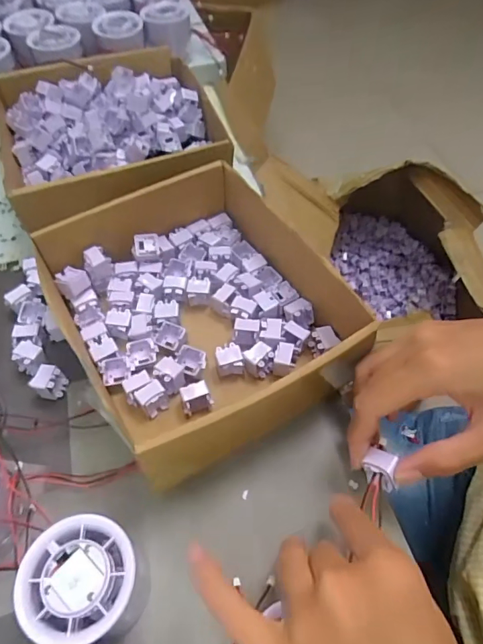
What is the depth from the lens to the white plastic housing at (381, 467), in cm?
26.6
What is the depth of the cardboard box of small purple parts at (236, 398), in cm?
34.3
